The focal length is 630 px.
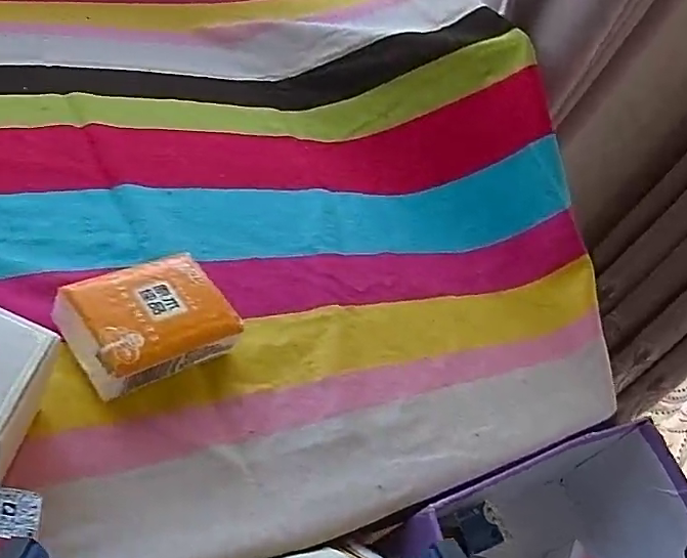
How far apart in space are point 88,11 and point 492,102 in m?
0.372

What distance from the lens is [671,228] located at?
1.002 m

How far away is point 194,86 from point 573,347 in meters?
0.373

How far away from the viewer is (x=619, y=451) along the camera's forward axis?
1.658ft

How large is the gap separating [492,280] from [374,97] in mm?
195

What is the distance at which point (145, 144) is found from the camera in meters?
0.403

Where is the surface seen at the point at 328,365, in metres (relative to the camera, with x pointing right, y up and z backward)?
(-0.008, -0.047, -0.341)

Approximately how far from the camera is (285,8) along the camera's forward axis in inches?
24.06

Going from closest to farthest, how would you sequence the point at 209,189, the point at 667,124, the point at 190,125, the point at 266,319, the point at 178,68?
1. the point at 266,319
2. the point at 209,189
3. the point at 190,125
4. the point at 178,68
5. the point at 667,124

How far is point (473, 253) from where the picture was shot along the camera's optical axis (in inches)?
20.26

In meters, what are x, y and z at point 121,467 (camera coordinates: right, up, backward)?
(-0.091, -0.077, -0.239)

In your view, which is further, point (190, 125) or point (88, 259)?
point (190, 125)

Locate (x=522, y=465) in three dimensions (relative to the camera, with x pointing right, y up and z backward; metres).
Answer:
(0.112, -0.108, -0.362)

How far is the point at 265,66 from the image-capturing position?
567 millimetres

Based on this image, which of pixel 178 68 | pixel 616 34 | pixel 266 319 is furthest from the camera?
pixel 616 34

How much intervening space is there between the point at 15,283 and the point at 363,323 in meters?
0.202

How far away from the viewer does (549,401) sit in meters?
0.435

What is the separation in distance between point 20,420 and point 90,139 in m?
0.237

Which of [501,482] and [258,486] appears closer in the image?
[258,486]

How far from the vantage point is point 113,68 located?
458 mm

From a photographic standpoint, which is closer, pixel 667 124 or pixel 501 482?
pixel 501 482

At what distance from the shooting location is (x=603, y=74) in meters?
0.761

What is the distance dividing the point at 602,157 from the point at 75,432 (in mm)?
952
